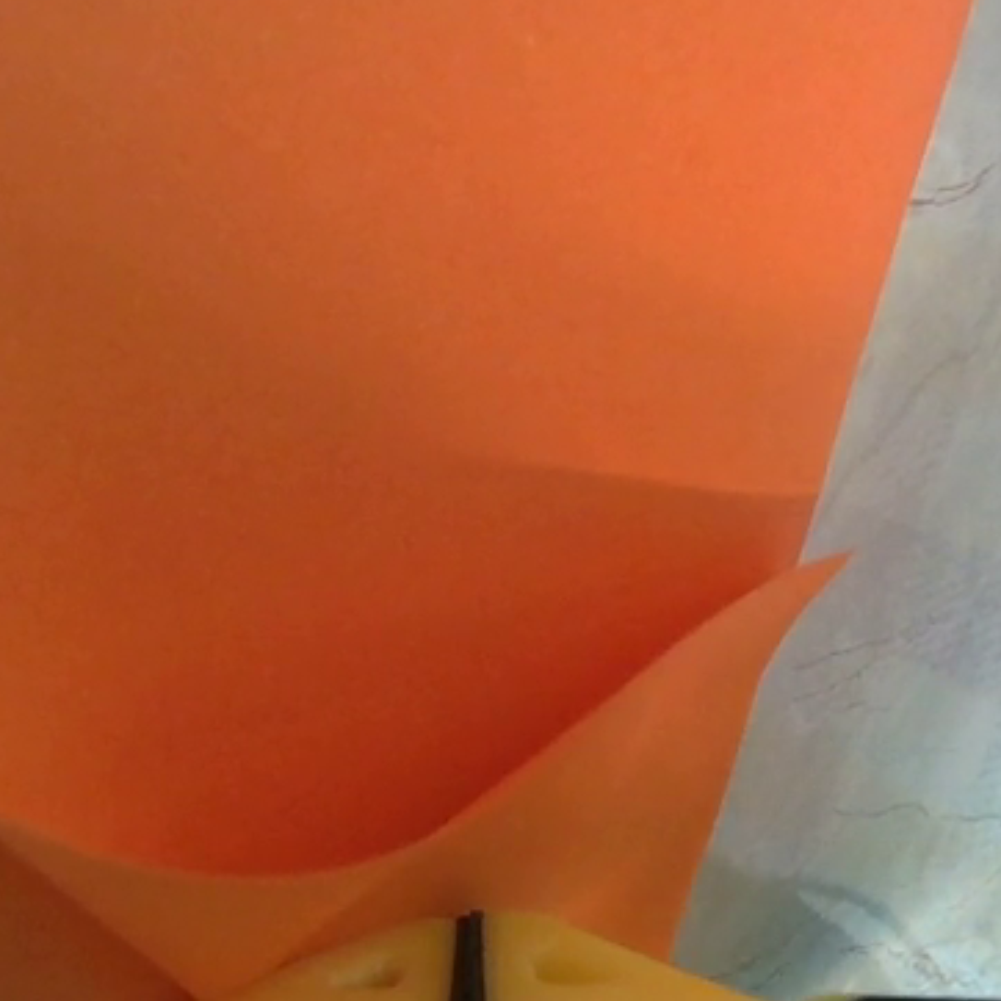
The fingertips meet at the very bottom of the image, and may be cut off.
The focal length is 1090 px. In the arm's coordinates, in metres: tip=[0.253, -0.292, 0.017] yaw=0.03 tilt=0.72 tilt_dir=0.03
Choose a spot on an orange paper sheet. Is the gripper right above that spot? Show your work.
Orange paper sheet: pixel (239, 358)
Spot straight below the gripper: (462, 966)
Error right in the image ~ -0.016 m
Error up in the image ~ 0.057 m
Image right, in the arm's axes = (cos(yaw), sin(yaw)) = (cos(0.03), sin(0.03)) = (1.000, 0.030)
Image up, in the arm's axes = (-sin(yaw), cos(yaw)) = (-0.030, 1.000)
Move = error right * image right + error up * image up = -0.016 * (1.000, 0.030) + 0.057 * (-0.030, 1.000) = (-0.018, 0.057) m
Goal = tip + move = (0.253, -0.292) + (-0.018, 0.057) = (0.235, -0.235) m
Distance to move = sqrt((-0.018)**2 + 0.057**2) = 0.060 m
Lined up (within 0.02 m)? 0.060 >= 0.02, so no
